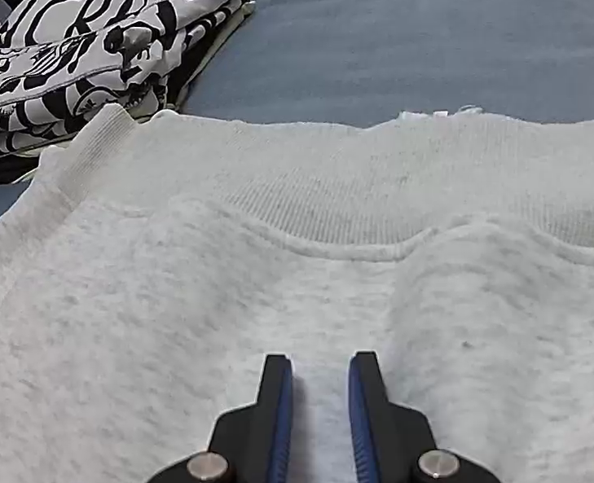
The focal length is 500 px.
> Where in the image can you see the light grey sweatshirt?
(481, 298)
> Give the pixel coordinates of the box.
The camera can't see the box from here.
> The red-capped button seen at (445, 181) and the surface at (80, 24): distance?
I can't spot any red-capped button.
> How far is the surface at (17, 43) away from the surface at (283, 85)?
320 mm
